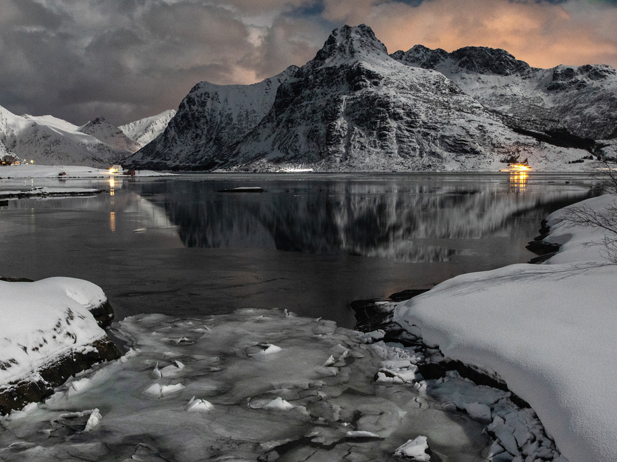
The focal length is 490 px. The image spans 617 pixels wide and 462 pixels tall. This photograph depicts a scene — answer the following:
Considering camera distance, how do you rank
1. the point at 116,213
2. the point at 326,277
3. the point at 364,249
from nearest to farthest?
the point at 326,277 < the point at 364,249 < the point at 116,213

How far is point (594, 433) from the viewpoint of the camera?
5710mm

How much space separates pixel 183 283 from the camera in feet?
51.0

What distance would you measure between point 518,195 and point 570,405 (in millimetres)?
55559

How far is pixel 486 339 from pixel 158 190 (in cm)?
6687

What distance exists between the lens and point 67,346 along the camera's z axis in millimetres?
8471

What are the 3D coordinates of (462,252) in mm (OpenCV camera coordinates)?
(6428, 898, 21853)

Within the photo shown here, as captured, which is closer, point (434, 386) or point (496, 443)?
point (496, 443)

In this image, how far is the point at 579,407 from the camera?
6.24m

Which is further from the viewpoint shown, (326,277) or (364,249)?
(364,249)

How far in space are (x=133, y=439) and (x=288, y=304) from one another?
7292 millimetres

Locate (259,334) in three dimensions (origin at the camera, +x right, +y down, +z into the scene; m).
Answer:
(-1.13, 2.31, 10.92)

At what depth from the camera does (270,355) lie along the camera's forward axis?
9.66 metres

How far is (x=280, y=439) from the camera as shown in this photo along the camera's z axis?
6694 mm

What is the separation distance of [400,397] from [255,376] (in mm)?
2457

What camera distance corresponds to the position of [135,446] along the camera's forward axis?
6310 millimetres

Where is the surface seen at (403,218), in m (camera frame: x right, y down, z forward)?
(6.45, -0.88, 35.33)

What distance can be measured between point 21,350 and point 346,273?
38.8ft

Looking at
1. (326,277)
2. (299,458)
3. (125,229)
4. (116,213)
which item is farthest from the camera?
(116,213)

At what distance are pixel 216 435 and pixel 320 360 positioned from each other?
327 cm

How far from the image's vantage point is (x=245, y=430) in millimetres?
6877

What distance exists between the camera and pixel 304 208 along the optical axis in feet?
143

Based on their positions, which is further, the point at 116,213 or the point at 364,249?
the point at 116,213
